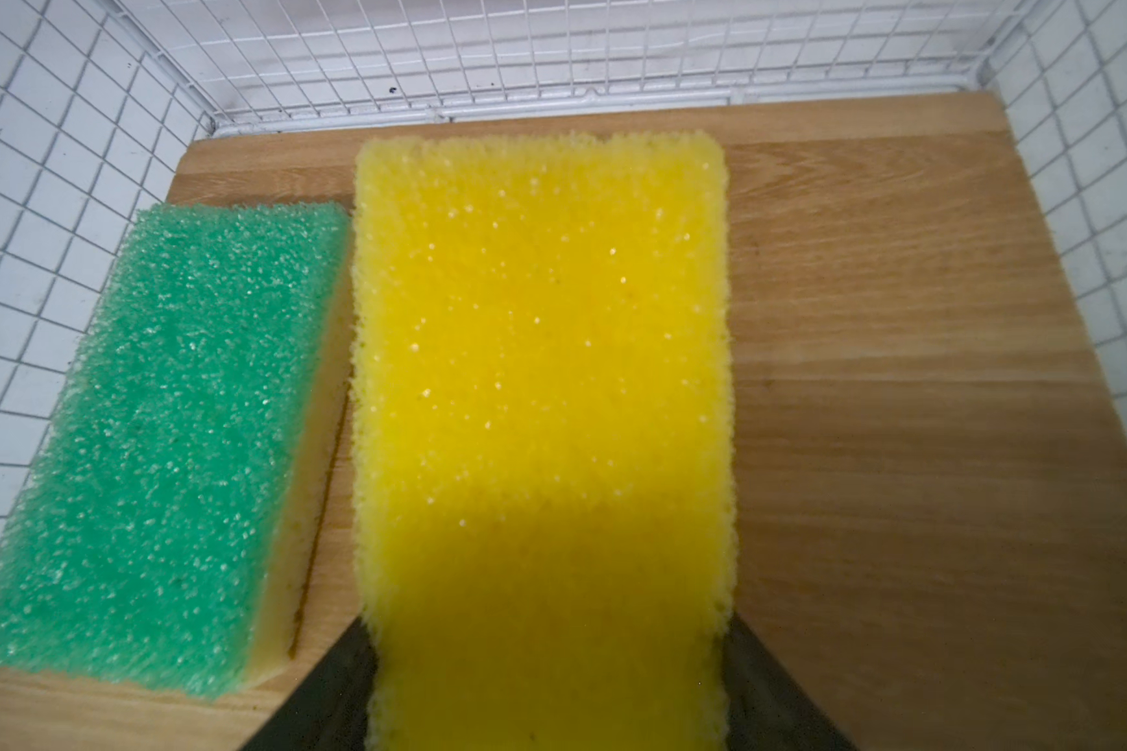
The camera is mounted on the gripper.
Looking through the back of a transparency of this image, is the yellow sponge at [541, 344] on the left or right of the green sponge at [161, 444]?
Answer:
Left.
If a reach ended at the green sponge at [161, 444] instead of the yellow sponge at [541, 344], which way must the arm go to fix it, right or left?
Answer:
Right.
